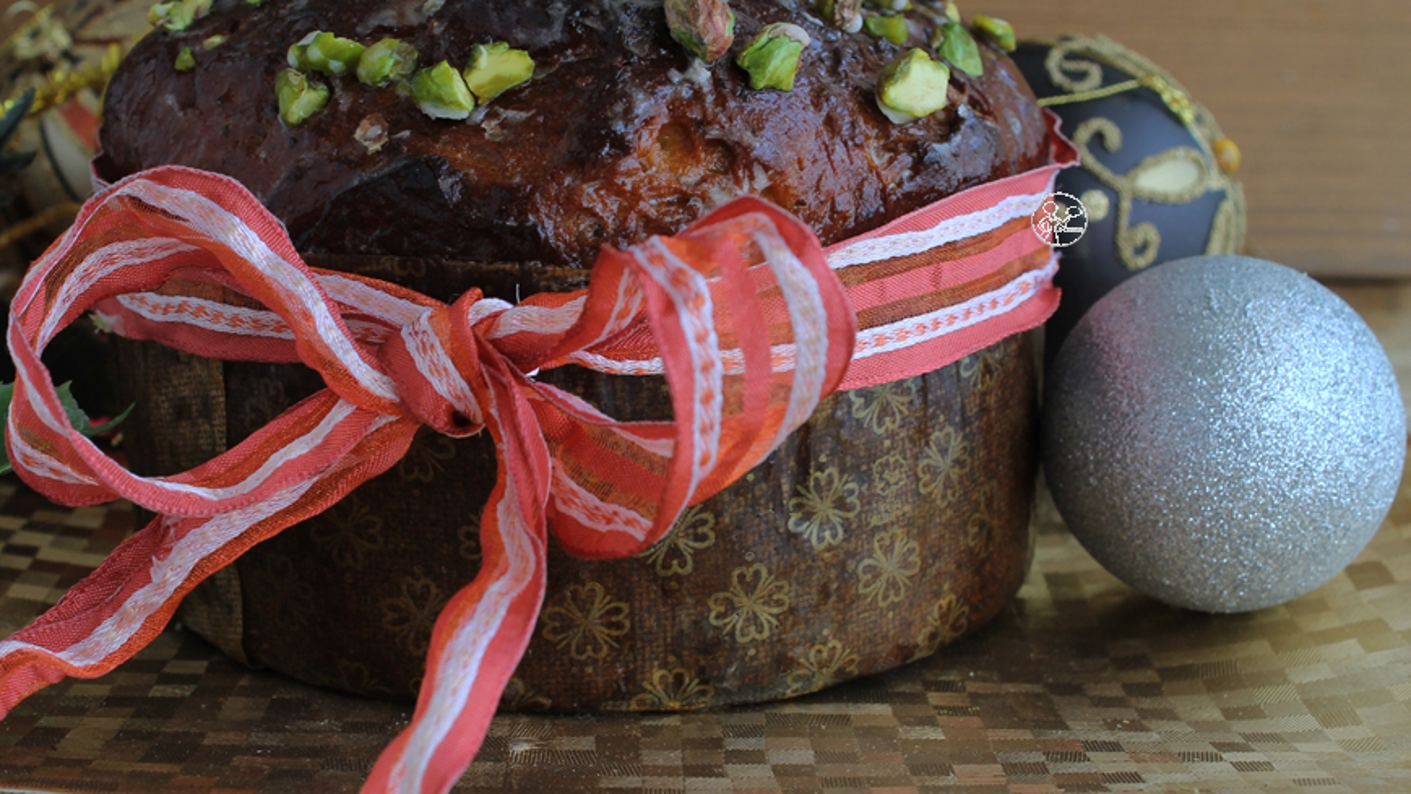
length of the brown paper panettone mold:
16 centimeters
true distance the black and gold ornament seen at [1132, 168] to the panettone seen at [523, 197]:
18 centimeters
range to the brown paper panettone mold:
37 centimeters
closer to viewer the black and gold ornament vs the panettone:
the panettone
